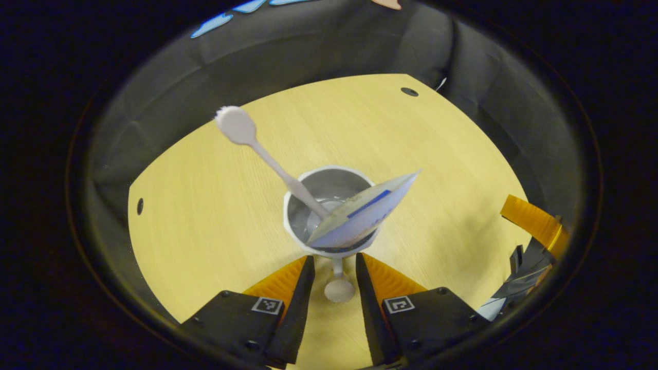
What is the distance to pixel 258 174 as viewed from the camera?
0.889 ft

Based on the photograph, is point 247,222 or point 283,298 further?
point 247,222

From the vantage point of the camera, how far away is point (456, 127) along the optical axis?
336mm

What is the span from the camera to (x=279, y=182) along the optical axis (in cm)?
26.4

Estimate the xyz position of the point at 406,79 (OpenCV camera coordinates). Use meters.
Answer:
(0.307, -0.487, 0.460)

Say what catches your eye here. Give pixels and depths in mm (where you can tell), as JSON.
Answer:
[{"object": "toothbrush", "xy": [262, 151]}, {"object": "desktop", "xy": [205, 215], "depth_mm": 238}, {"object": "cup", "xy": [336, 181]}, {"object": "toothpaste", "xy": [362, 213]}]

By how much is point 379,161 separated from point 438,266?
23.4 centimetres

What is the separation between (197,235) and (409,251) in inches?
14.38

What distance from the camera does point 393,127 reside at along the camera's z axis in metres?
0.320

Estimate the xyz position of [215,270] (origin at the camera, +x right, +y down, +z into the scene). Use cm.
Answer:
(-19.2, 15.7, 19.4)

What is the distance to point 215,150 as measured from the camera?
1.006 ft

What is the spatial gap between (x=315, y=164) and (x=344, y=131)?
0.103 metres

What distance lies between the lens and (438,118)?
1.133 ft

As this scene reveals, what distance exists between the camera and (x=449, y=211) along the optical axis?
23.5 centimetres

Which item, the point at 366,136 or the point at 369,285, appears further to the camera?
the point at 366,136

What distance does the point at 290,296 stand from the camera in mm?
82

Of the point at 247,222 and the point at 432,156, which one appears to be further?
the point at 432,156

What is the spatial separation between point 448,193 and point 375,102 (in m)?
0.309
